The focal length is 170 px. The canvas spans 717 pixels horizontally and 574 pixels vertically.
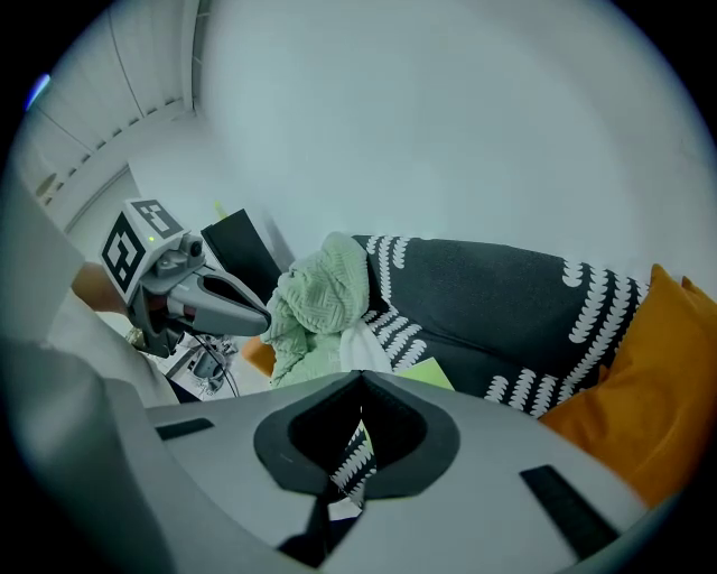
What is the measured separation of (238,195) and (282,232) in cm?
123.2

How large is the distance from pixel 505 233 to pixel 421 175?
0.261 meters

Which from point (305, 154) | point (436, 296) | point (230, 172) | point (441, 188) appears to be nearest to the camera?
point (441, 188)

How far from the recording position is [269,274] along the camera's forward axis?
145.3cm

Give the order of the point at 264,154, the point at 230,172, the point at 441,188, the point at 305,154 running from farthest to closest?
the point at 230,172, the point at 264,154, the point at 305,154, the point at 441,188

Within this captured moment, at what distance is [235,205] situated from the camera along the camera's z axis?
1.872 metres

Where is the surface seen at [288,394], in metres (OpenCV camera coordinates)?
(-0.037, 0.055, 0.073)

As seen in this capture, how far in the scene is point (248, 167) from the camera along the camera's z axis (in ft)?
3.647

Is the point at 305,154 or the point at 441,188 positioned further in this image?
the point at 305,154

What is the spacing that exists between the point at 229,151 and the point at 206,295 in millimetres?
2135

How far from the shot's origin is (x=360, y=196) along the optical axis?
57.9 cm

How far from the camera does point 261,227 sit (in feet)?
5.540

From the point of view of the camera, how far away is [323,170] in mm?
621

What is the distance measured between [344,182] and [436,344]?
2.206 feet

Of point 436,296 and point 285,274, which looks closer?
point 436,296

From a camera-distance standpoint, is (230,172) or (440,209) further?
(230,172)

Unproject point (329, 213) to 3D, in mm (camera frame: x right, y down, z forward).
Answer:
(-150, -346, 763)

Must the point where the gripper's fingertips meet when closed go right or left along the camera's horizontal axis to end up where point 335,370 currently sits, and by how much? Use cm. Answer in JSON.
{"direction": "left", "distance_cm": 7.6}

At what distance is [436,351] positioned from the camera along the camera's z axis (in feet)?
1.629

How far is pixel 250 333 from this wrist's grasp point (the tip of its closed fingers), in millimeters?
125

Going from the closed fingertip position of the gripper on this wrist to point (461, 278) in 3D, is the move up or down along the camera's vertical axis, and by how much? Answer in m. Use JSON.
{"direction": "up", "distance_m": 0.073}

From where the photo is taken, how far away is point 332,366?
1.719 feet

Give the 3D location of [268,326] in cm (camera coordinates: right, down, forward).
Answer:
(-10.4, 4.5, 17.2)

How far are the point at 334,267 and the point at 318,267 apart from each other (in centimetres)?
5.8

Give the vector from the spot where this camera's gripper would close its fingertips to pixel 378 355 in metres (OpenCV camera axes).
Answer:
(0.063, 0.181, 0.434)

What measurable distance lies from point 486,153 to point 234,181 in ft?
7.987

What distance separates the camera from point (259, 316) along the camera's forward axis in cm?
16.5
